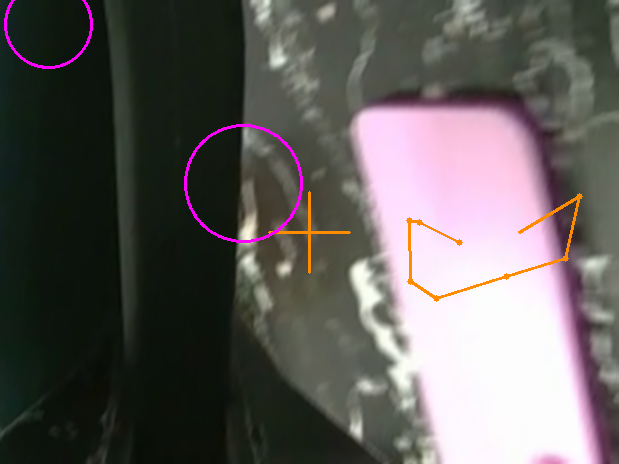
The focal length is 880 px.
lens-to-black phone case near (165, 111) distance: 9.2 centimeters
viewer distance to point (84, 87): 11.5 centimeters
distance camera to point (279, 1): 29.5 centimeters
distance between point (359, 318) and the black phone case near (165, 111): 25.2 centimeters
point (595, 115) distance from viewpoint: 21.2 centimeters
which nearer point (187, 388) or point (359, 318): point (187, 388)
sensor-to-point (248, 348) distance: 12.0 centimeters
